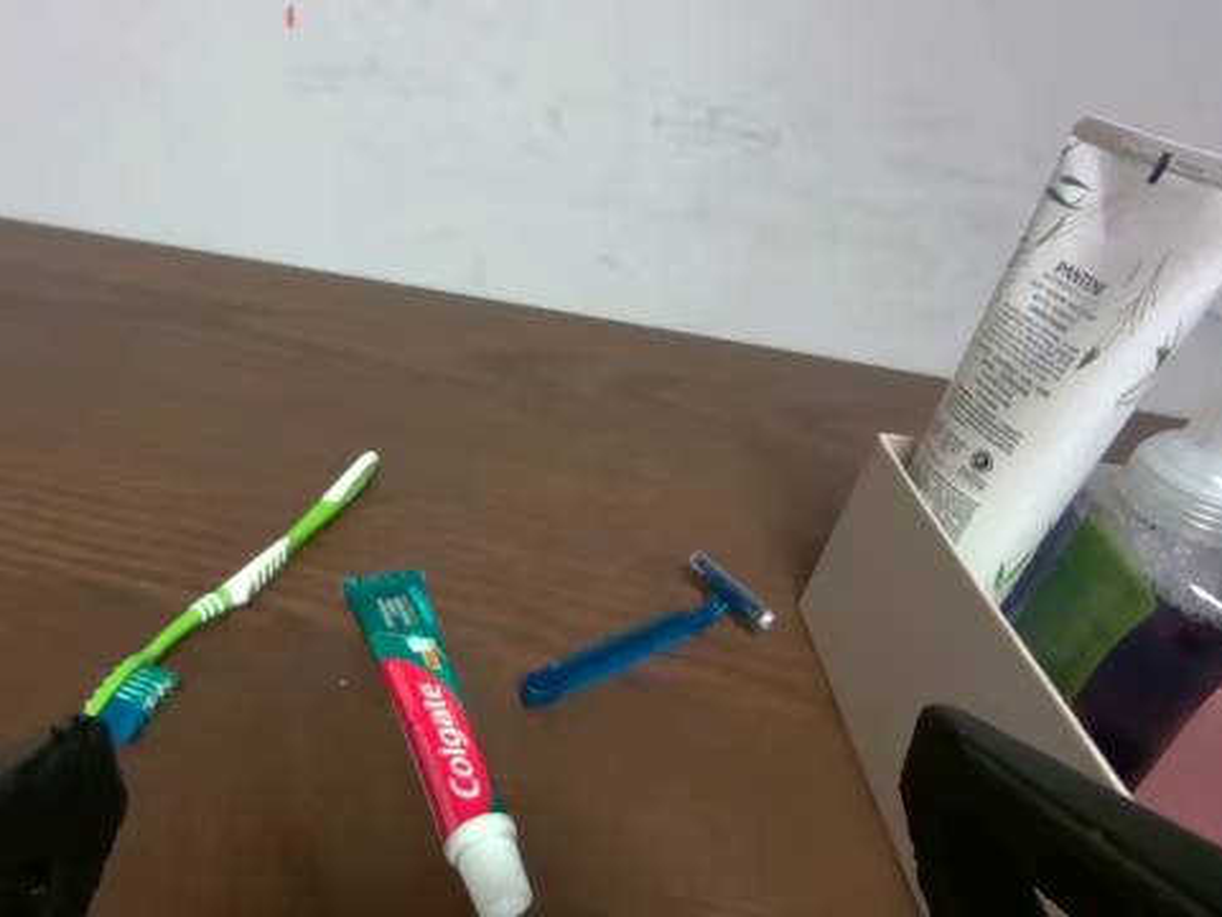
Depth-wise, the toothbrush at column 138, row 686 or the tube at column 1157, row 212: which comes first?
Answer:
the tube
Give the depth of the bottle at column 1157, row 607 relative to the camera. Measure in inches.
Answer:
9.9 inches
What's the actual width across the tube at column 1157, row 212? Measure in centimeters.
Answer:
5.4 centimeters
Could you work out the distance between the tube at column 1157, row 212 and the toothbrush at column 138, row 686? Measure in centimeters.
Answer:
34.6 centimeters
